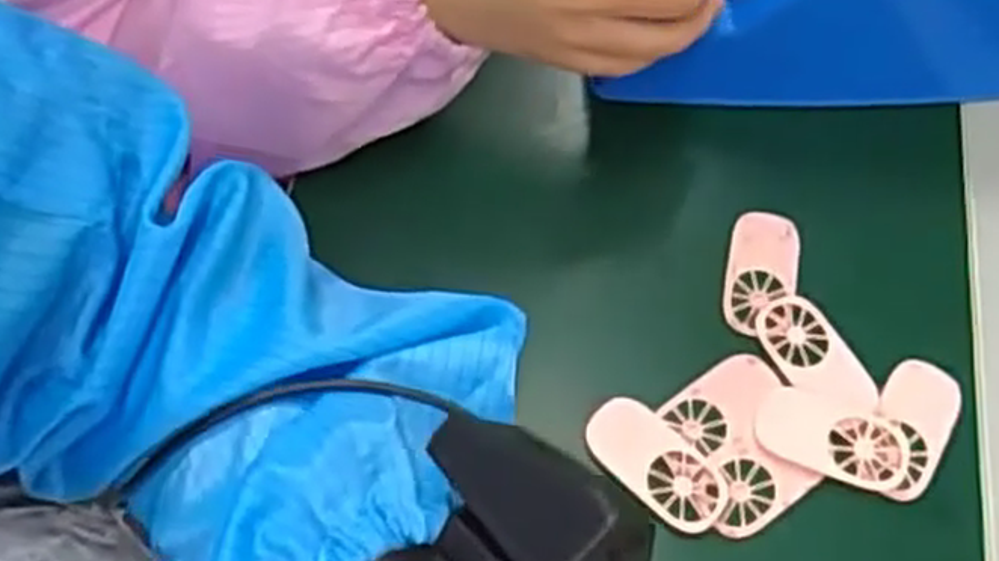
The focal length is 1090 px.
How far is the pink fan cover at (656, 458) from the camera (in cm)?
41.5
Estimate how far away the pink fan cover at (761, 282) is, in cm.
46.1
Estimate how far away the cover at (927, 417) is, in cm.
42.8
